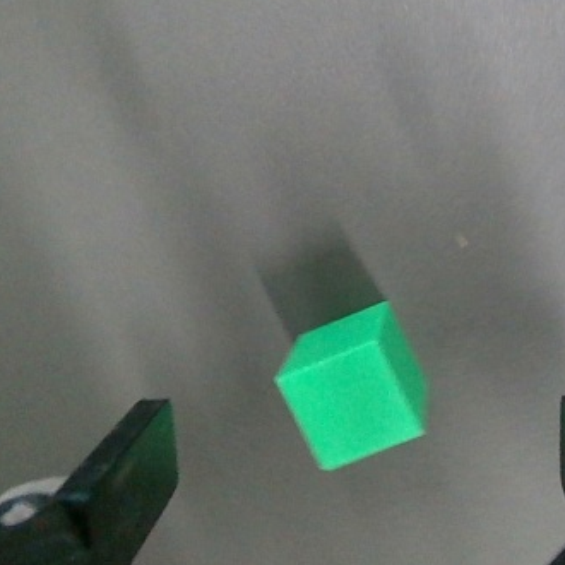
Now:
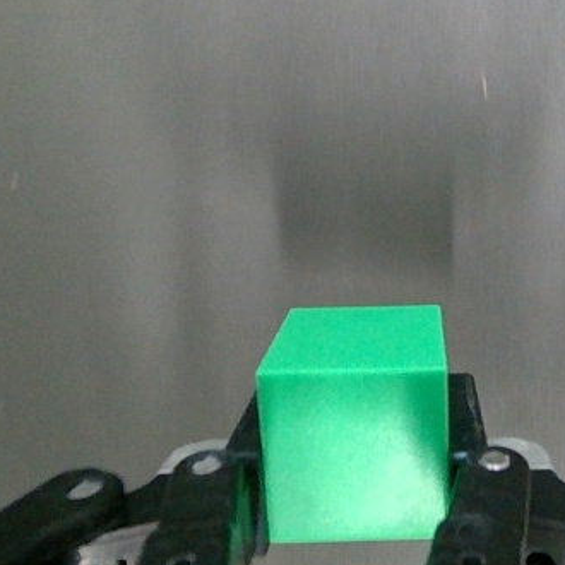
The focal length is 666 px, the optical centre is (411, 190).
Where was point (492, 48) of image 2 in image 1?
[454, 214]
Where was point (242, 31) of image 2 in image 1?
[260, 262]
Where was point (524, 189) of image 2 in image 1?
[515, 308]
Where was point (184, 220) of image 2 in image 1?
[264, 413]
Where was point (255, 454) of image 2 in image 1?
on the gripper
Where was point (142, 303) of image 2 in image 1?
[254, 485]
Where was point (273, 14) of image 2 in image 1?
[279, 242]
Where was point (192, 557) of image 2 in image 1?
on the gripper
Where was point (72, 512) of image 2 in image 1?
on the gripper
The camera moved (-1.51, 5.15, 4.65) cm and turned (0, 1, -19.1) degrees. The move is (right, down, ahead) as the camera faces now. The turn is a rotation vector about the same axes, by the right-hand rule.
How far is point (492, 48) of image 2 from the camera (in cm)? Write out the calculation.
Match in image 1: (454, 214)
Lens distortion: small
Corrected for the turn = (454, 214) rotated by (0, -1, 19.1) degrees = (432, 225)
Parallax in y = 225 - 48 = 177 px
Pixels from centre = 225 - 190 = 35 px
Depth = (focal length * move down - pixels from centre * move ahead) / parallax = (666 * 5.15 - 35 * 4.65) / 177 = (3429.9 - 162.75) / 177 = 3267.15 / 177 = 18.5 cm
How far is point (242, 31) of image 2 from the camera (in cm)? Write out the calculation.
Match in image 1: (260, 262)
Lens distortion: small
Corrected for the turn = (260, 262) rotated by (0, -1, 19.1) degrees = (233, 207)
Parallax in y = 207 - 31 = 176 px
Pixels from centre = 207 - 190 = 17 px
Depth = (focal length * move down - pixels from centre * move ahead) / parallax = (666 * 5.15 - 17 * 4.65) / 176 = (3429.9 - 79.05) / 176 = 3350.85 / 176 = 19.0 cm
